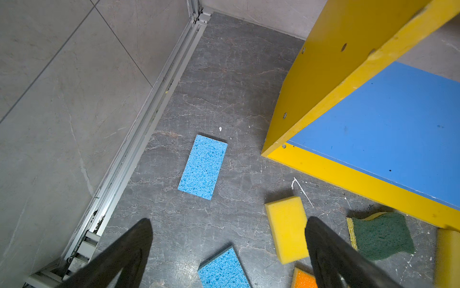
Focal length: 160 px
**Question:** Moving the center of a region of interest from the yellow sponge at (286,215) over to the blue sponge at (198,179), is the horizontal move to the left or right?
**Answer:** left

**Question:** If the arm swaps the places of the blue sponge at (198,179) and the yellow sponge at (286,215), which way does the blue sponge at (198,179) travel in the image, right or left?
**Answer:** right

